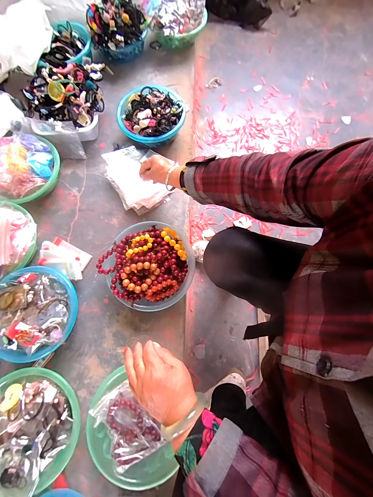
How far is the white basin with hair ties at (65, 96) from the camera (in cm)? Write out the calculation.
Edge pixels: (25, 102), (104, 102)
Physical span ≈ 26.2 cm
Span in pixels = 104 - 25 = 79 px
Focal length ≈ 190 px
Depth = focal length · physical span / span in pixels = 190 · 26.2 / 79 = 63.0 cm
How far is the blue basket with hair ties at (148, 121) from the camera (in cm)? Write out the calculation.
Edge pixels: (116, 117), (185, 117)
Physical span ≈ 24.1 cm
Span in pixels = 185 - 116 = 69 px
Depth = focal length · physical span / span in pixels = 190 · 24.1 / 69 = 66.4 cm
